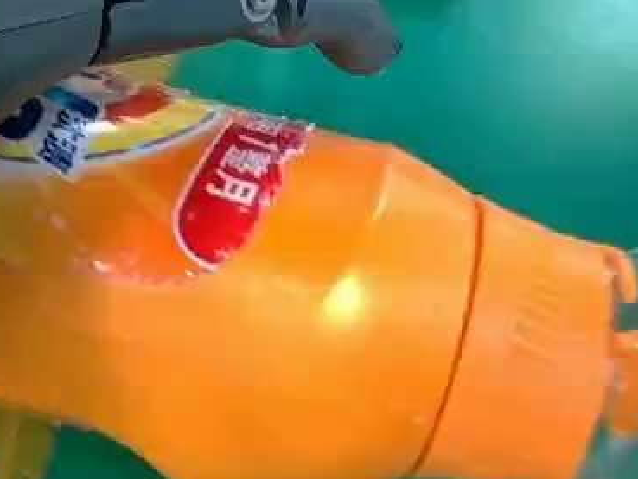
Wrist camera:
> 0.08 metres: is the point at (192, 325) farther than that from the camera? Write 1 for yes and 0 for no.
1
